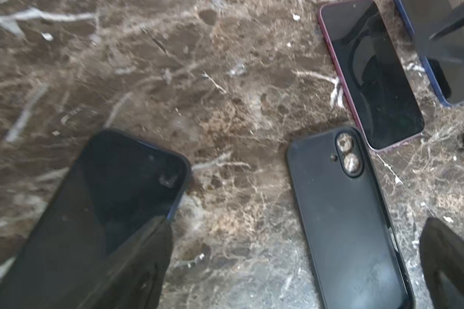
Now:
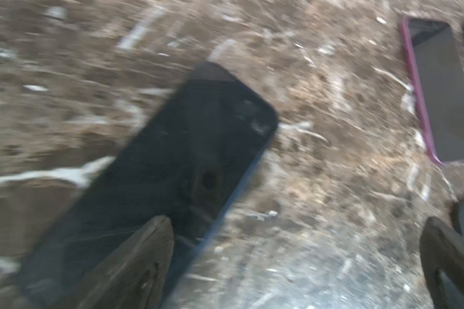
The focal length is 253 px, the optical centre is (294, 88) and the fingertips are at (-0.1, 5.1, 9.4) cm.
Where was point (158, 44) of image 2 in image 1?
[49, 124]
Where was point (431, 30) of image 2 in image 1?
[351, 12]
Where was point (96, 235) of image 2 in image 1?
out of view
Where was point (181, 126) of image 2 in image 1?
[83, 205]
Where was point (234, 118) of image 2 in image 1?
[140, 178]
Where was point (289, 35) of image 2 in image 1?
[193, 67]
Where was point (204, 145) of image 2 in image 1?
[111, 216]
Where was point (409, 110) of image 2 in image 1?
[338, 105]
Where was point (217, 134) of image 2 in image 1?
[124, 200]
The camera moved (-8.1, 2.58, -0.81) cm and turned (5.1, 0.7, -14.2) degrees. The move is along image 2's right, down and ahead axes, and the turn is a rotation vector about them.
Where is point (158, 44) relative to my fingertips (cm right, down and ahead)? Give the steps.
Match in image 1: (49, 124)
Lens distortion: small
Corrected for the turn = (49, 124) rotated by (-5.1, -0.7, 14.2) degrees = (37, 84)
Parallax in x = 37 - 158 = -121 px
Pixels from centre = 37 - 294 = -257 px
Depth = (focal length * move right - pixels from centre * move ahead) / parallax = (253 * (-8.1) - (-257) * (-0.81)) / (-121) = (-2049.3 - 208.17) / (-121) = -2257.47 / (-121) = 18.7 cm
Right of the camera: about -10.1 cm
Down from the camera: about -3.1 cm
From the fingertips = (right, down, depth) - fingertips = (-10.1, -3.1, 18.7) - (-0.1, 5.1, 9.4) = (-10.0, -8.2, 9.3) cm
Between the fingers? no
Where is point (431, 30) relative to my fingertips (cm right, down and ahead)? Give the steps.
Match in image 1: (351, 12)
Lens distortion: small
Corrected for the turn = (351, 12) rotated by (-5.1, -0.7, 14.2) degrees = (360, 51)
Parallax in x = 360 - 431 = -71 px
Pixels from centre = 360 - 294 = 66 px
Depth = (focal length * move right - pixels from centre * move ahead) / parallax = (253 * (-8.1) - 66 * (-0.81)) / (-71) = (-2049.3 - (-53.46)) / (-71) = -1995.84 / (-71) = 28.1 cm
Right of the camera: about 15.2 cm
Down from the camera: about -6.1 cm
From the fingertips = (right, down, depth) - fingertips = (15.2, -6.1, 28.1) - (-0.1, 5.1, 9.4) = (15.3, -11.2, 18.7) cm
Between the fingers? no
